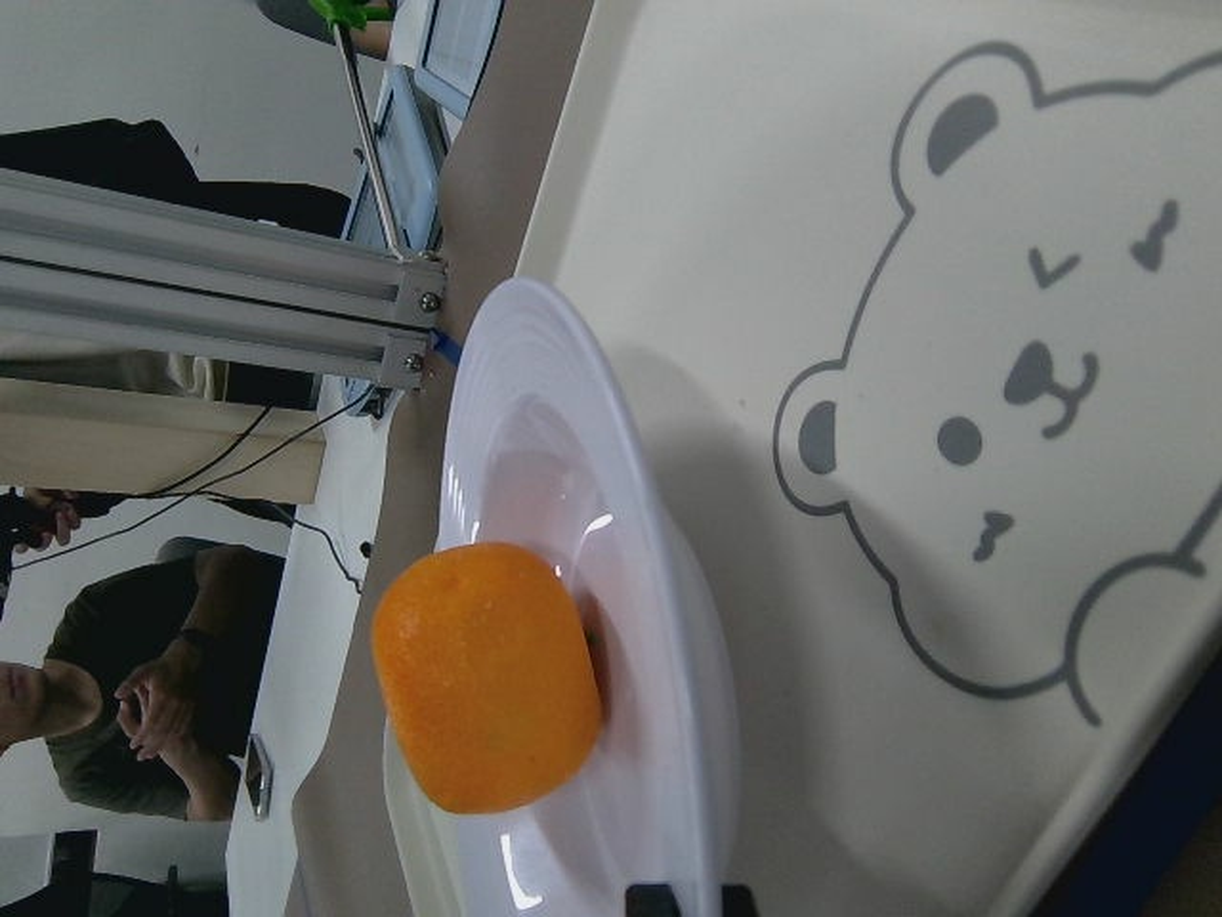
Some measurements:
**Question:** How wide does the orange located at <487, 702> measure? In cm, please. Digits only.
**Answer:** 5.0

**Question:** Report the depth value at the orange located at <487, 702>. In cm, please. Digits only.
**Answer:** 20.5

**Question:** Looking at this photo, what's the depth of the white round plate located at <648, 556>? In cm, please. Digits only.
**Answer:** 14.2

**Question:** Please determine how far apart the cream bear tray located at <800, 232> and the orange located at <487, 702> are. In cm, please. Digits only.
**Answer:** 13.6

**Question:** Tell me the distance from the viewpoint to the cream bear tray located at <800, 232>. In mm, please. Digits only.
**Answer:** 217

